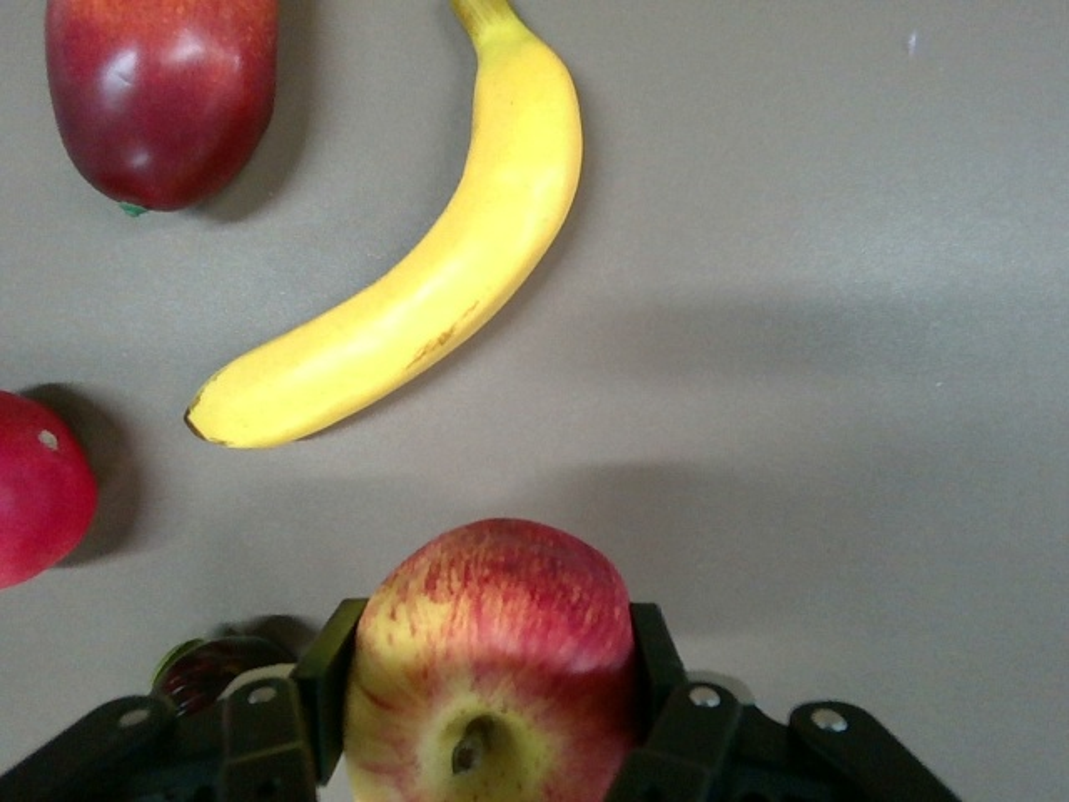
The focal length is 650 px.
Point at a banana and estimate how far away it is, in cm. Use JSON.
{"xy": [318, 375], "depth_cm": 21.7}
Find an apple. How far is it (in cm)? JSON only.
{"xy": [491, 692], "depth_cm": 12.3}
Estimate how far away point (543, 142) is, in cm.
20.9
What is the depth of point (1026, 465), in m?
0.25
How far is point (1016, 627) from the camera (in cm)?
25.5
